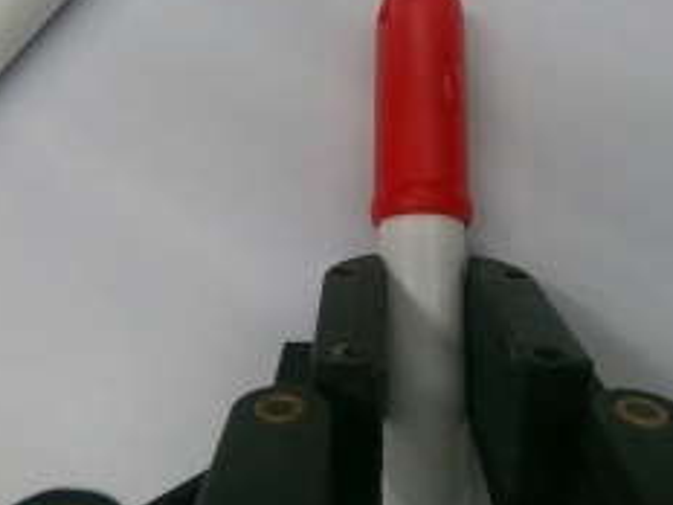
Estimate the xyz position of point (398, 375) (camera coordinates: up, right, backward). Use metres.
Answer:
(-0.017, 0.009, -0.087)

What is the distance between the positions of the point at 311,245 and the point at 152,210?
0.102 ft

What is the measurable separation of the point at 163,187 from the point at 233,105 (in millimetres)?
21

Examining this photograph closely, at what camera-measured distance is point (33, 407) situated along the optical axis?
115 mm

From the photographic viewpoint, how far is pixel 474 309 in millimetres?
86

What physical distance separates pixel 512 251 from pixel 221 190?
55mm

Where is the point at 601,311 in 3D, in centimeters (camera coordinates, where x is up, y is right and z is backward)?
(-1.1, 4.8, -11.1)

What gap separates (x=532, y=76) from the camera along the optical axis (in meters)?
0.121

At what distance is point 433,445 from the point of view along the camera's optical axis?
0.277 ft

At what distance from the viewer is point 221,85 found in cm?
12.5

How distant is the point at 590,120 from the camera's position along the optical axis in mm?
118

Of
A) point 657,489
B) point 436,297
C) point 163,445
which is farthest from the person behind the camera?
point 163,445

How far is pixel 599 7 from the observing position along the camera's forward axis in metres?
0.123

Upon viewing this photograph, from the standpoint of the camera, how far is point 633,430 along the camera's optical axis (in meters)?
0.063

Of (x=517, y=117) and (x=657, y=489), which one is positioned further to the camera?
(x=517, y=117)

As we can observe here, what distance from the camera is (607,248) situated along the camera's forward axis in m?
0.113

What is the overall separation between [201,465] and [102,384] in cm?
2.3

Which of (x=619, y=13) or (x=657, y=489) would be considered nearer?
(x=657, y=489)

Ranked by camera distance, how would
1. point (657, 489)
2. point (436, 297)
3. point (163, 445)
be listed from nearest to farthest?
1. point (657, 489)
2. point (436, 297)
3. point (163, 445)

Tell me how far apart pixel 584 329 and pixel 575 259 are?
0.042 ft

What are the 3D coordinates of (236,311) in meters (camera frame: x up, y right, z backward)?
(-0.011, -0.018, -0.116)

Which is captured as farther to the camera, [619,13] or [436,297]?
[619,13]

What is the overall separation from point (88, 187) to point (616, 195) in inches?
3.92
